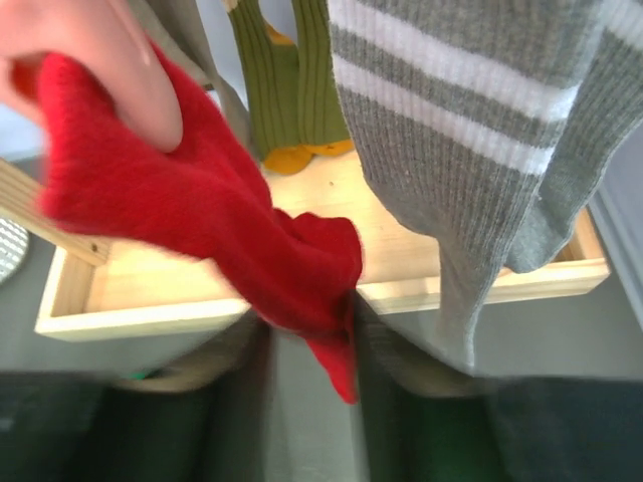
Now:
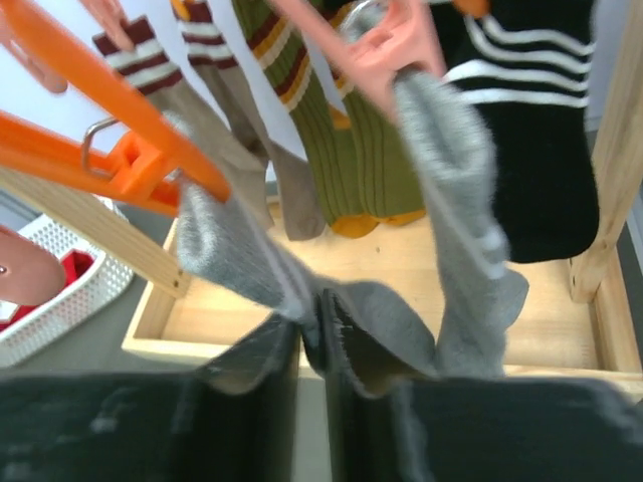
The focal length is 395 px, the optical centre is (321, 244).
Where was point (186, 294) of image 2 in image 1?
[108, 260]
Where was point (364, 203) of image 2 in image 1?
[302, 130]
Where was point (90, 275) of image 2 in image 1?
out of view
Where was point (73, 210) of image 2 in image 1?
out of view
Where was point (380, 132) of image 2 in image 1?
[326, 40]
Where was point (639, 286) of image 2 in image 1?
hidden
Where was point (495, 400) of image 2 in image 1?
on the gripper
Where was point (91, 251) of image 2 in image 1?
out of view
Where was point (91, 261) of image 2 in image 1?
out of view
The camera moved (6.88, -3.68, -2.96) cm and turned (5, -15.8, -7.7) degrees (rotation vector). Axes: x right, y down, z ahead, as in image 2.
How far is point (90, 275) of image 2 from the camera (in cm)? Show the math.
In image 1: out of view, so can't triangulate
Depth ≈ 58.1 cm
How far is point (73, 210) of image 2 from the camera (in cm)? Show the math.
In image 1: out of view, so can't triangulate
Depth ≈ 44.0 cm
